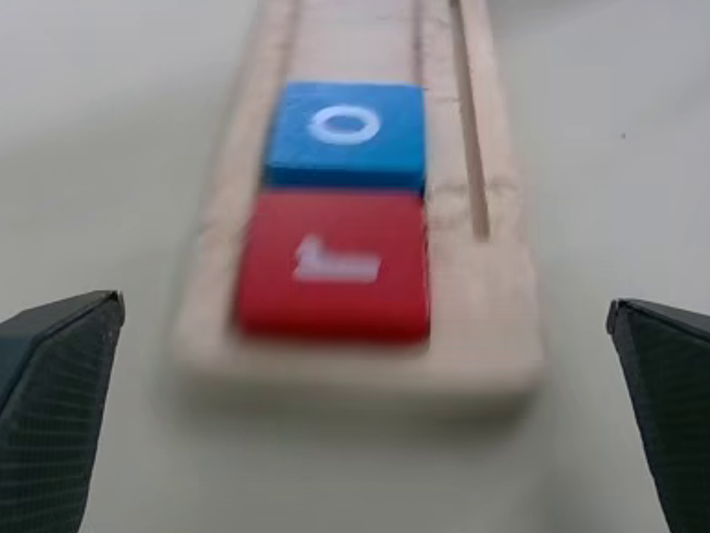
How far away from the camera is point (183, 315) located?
11.3 cm

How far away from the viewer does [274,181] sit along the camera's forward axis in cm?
13.2

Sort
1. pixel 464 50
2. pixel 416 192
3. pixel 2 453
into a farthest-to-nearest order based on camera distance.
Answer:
pixel 464 50 > pixel 416 192 > pixel 2 453

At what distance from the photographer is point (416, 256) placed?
0.375 ft

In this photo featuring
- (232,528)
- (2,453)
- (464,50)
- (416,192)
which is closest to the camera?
(2,453)

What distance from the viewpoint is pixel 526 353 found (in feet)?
0.351

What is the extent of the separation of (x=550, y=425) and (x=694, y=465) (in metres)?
0.034

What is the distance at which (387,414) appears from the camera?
118mm

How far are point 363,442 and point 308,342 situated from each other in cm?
2.0

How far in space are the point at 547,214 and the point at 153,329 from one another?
8.1cm

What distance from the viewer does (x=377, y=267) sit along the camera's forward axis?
0.368ft

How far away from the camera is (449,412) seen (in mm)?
118

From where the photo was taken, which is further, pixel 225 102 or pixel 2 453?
pixel 225 102

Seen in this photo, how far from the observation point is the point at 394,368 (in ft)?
0.350

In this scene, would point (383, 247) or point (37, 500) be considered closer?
point (37, 500)

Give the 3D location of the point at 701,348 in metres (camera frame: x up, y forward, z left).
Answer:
(-0.009, 0.082, -0.038)

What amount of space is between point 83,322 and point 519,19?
0.163 metres

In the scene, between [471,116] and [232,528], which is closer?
[232,528]

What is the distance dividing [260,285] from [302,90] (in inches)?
2.19

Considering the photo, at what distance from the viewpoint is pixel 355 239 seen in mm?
117

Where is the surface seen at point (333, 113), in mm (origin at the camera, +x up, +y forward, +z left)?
(30, 143, 4)

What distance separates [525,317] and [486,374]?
0.042 feet

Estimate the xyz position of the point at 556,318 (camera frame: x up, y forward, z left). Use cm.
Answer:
(-0.9, 13.2, -3.6)
